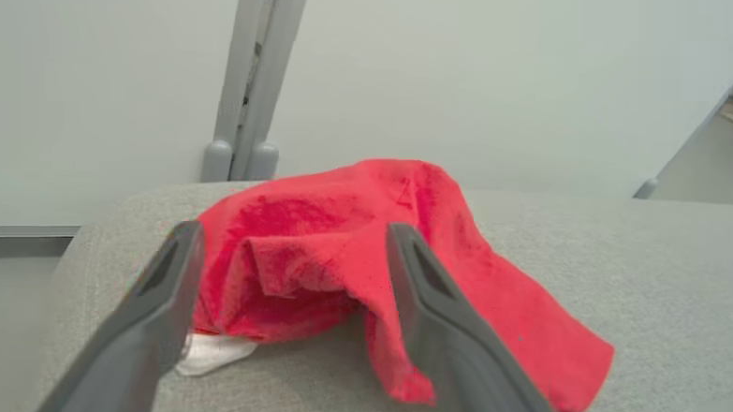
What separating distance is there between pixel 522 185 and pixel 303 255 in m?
0.84

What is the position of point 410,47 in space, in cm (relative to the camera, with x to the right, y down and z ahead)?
(6.0, -21.8, 64.3)

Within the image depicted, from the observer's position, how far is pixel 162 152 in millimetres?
577

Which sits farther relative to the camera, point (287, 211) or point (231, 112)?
point (231, 112)

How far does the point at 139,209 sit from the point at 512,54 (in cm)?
60.6

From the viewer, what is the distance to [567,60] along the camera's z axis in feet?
2.57

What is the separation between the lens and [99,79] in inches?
18.92

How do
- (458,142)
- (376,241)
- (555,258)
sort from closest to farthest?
1. (376,241)
2. (555,258)
3. (458,142)

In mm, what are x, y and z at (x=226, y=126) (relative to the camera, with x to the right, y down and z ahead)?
(-189, -108, 598)

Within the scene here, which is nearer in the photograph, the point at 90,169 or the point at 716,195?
the point at 90,169

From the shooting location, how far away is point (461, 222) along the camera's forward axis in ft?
0.81

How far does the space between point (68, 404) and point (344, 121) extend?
0.64 m

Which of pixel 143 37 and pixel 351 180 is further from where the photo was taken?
pixel 143 37

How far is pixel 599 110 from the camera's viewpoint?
2.946 feet

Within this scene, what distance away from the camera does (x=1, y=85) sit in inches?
17.08

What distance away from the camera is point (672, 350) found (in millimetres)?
353

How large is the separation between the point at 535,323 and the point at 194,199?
0.24 meters

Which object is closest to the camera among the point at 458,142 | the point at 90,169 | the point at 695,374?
the point at 695,374

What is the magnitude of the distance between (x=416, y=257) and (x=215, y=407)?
0.16 metres

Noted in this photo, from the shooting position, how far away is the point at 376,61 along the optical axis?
2.078 feet

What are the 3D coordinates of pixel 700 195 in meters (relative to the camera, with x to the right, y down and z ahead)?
(1.418, -0.048, 2.206)

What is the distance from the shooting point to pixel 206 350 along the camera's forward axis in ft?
0.71

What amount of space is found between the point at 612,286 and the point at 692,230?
0.22 metres
